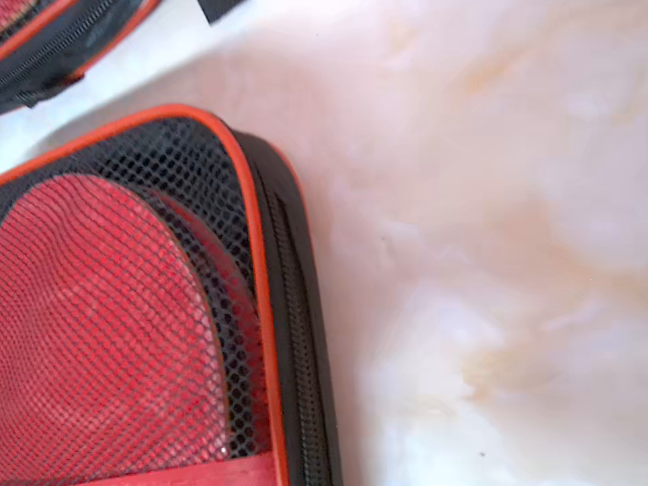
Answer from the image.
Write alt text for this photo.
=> A black mesh case with orange trim holds a red rounded item, on a pale marbled surface.
Pick the farther one: the point at (288, 143) or the marble tabletop at (578, 178).
=> The point at (288, 143).
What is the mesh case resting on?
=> A pale marbled surface
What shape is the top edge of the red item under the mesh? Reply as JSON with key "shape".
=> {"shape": "rounded"}
